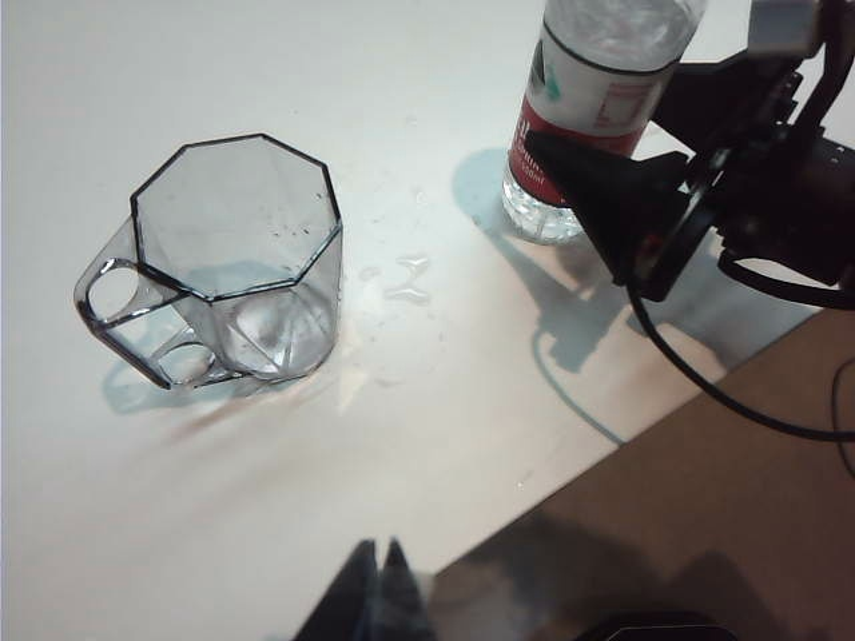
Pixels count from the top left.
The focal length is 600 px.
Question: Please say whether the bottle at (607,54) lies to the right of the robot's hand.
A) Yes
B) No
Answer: A)

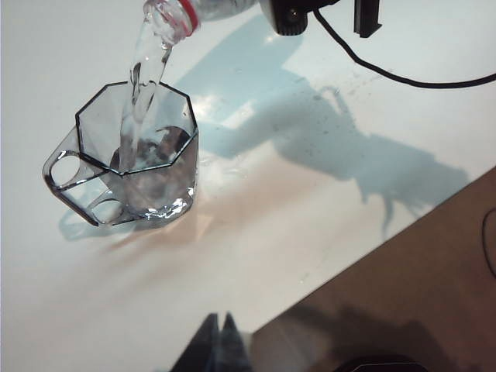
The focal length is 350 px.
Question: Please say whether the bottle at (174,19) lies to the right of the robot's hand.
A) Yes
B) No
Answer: B)

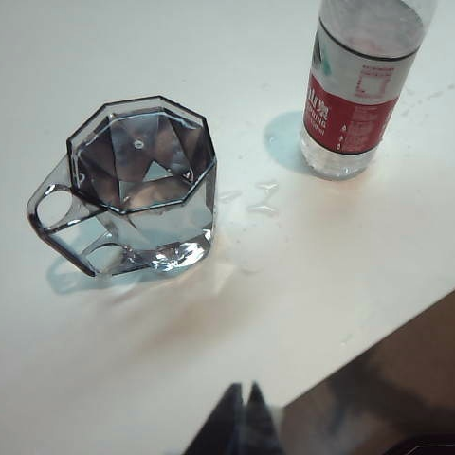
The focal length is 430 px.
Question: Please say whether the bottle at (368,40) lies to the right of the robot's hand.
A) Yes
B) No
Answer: A)

